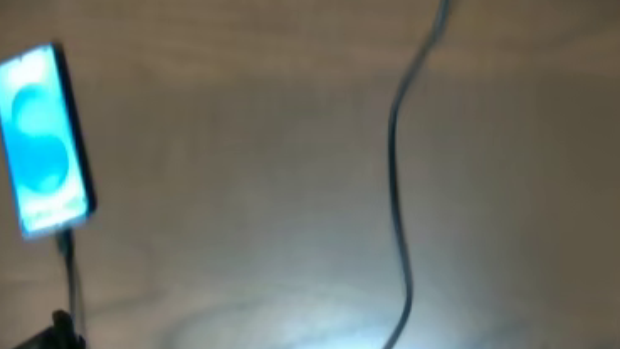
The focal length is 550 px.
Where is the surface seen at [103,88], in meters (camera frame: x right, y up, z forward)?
(-0.179, 0.076, 0.481)

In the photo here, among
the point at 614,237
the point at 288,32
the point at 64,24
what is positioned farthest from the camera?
the point at 64,24

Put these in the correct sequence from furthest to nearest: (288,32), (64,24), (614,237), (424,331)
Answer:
(64,24) → (288,32) → (424,331) → (614,237)

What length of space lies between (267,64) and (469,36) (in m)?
0.158

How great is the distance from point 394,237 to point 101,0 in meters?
0.326

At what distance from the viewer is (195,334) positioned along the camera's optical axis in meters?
0.452

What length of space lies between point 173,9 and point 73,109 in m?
0.127

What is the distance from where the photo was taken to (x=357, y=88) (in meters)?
0.416

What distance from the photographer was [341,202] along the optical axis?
0.418 m

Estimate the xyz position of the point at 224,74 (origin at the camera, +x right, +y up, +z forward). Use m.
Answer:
(-0.069, 0.082, 0.448)

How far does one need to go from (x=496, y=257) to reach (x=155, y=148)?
286 mm

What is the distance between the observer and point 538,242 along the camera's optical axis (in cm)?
37.6

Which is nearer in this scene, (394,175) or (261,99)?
(394,175)

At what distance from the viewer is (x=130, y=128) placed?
473mm

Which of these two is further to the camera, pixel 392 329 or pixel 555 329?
pixel 392 329

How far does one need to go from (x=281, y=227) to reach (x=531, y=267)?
18.8 centimetres

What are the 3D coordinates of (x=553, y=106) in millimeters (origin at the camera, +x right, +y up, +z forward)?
(173, 48, 374)

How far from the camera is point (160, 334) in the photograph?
0.462 metres

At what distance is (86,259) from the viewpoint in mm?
484

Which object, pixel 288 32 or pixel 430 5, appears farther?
pixel 288 32

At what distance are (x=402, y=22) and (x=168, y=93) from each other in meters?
0.202

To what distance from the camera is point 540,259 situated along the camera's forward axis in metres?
0.375

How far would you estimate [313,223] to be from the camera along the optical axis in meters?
0.424
